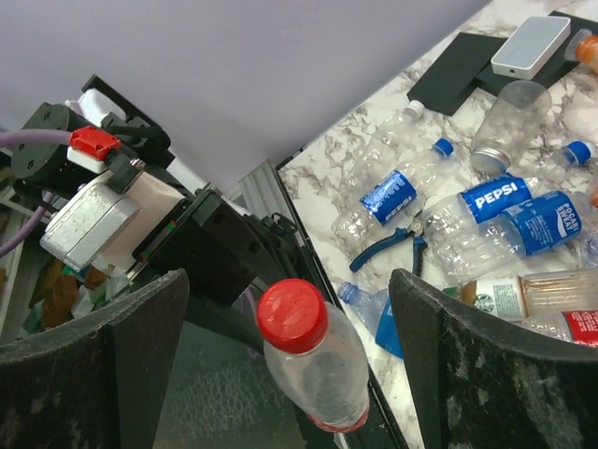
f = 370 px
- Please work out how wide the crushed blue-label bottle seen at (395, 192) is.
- ~2.1 in.
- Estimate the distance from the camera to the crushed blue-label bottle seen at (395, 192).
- ~22.8 in.
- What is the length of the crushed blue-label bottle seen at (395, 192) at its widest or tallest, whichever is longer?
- ~3.0 in.
